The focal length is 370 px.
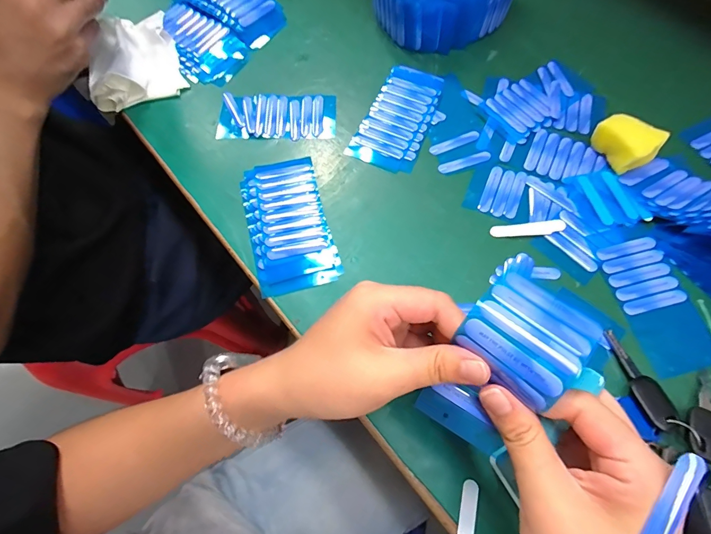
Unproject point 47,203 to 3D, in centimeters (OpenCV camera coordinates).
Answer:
(-36.1, -7.4, 42.9)

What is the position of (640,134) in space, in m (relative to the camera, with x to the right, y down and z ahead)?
(0.248, -0.116, 0.322)

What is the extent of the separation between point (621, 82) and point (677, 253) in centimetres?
38.1

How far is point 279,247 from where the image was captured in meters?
0.31

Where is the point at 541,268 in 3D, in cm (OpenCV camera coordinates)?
(15.4, 0.1, 30.5)

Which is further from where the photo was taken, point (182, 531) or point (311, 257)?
point (182, 531)

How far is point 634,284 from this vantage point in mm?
297

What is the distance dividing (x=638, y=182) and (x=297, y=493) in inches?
17.63

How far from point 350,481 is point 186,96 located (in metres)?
0.45

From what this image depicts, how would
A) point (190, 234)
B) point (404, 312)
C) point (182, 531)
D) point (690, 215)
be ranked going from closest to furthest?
point (404, 312) < point (690, 215) < point (182, 531) < point (190, 234)

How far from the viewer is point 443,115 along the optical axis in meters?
0.37

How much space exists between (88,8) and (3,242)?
0.21 metres

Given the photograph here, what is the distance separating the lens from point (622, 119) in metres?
0.33

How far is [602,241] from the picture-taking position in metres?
0.31

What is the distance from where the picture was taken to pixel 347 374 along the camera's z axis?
192 millimetres

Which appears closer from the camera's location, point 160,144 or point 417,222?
point 417,222

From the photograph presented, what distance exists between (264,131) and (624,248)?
345 millimetres

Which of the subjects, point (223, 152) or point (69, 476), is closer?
point (69, 476)

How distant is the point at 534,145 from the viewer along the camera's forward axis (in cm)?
35.3

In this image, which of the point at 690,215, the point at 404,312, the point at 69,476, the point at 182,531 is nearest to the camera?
the point at 404,312

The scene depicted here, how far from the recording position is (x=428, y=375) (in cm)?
19.4

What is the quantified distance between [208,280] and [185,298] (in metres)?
0.05

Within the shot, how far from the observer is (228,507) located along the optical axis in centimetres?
37.6
